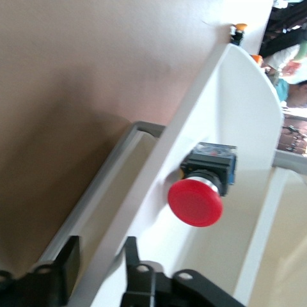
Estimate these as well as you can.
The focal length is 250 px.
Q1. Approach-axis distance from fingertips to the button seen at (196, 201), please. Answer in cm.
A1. 0.9 cm

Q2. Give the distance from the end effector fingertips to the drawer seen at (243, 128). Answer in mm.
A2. 202 mm

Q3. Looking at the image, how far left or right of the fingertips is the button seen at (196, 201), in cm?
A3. Right: 6.5 cm

